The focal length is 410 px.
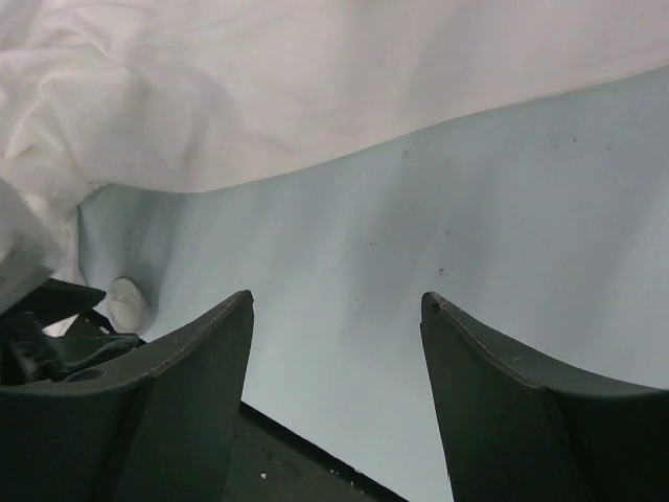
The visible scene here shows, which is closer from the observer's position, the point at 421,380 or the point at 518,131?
the point at 518,131

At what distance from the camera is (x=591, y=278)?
0.621ft

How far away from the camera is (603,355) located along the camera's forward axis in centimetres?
19.2

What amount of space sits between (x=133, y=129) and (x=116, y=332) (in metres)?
0.14

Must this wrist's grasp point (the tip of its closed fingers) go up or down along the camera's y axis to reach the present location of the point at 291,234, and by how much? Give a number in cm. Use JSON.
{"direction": "up", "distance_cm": 2.8}

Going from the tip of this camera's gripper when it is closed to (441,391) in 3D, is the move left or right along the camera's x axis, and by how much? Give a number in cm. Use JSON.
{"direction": "right", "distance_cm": 3.1}

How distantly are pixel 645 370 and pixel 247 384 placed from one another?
21.8 centimetres

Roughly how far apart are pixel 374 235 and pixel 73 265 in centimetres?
21.5

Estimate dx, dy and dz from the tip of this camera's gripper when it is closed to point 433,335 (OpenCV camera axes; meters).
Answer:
(0.031, 0.009, -0.022)

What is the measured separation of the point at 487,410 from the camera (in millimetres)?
82

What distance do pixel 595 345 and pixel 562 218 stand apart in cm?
6.3

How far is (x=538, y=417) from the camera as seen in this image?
0.06 meters

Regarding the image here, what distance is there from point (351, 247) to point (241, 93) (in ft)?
0.35

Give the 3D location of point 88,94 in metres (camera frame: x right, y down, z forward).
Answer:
(-0.160, -0.101, 0.258)

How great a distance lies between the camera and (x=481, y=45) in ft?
0.62

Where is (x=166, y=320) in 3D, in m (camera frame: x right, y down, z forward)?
(-0.118, 0.046, 0.279)

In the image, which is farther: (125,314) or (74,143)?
(125,314)

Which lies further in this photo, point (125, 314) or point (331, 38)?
point (125, 314)

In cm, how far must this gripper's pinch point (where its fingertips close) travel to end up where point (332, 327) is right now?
9.3

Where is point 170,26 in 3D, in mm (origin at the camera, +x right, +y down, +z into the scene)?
(-100, -134, 240)

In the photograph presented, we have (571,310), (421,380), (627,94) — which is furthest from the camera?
(421,380)

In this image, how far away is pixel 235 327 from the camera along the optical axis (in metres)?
0.12

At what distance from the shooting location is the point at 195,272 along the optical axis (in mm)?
265

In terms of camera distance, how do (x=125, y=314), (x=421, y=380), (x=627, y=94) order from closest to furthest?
1. (x=627, y=94)
2. (x=421, y=380)
3. (x=125, y=314)

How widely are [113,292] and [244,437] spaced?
13.7cm

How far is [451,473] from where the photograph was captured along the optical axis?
0.354 feet

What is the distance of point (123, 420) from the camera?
0.06m
